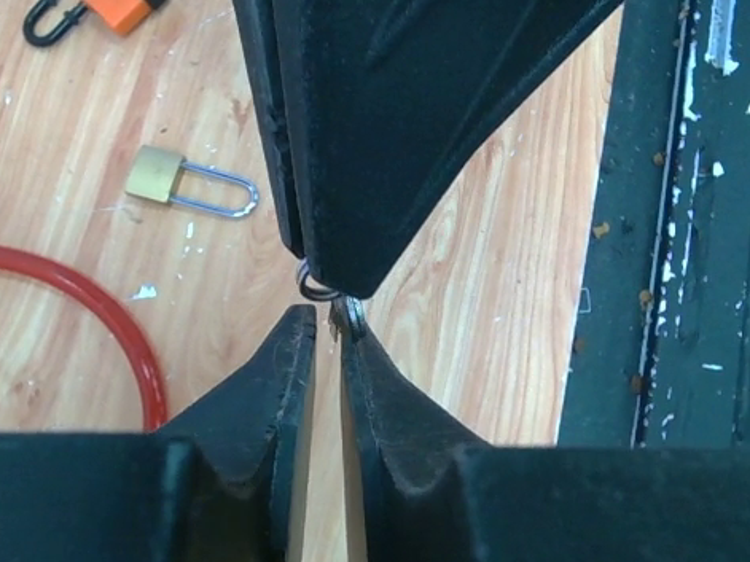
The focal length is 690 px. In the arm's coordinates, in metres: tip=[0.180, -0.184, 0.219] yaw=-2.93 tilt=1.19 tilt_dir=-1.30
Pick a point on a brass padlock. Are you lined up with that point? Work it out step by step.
Brass padlock: at (160, 164)
Where the gripper would land if lowered straight down: (388, 407)
Error right in the picture ≈ -0.126 m
Error up in the picture ≈ 0.130 m
Picture right, in the arm's axes = (cos(yaw), sin(yaw)) = (cos(-2.93), sin(-2.93)) = (-0.978, -0.210)
Picture up, in the arm's axes = (-sin(yaw), cos(yaw)) = (0.210, -0.978)
Move = error right × picture right + error up × picture up = -0.126 × (-0.978, -0.210) + 0.130 × (0.210, -0.978) = (0.151, -0.101) m
Target = tip + move = (0.180, -0.184) + (0.151, -0.101) = (0.331, -0.285) m
Distance to move = √(0.151² + (-0.101)²) = 0.182 m
Lined up (within 0.02 m)? 0.182 ≥ 0.02, so no
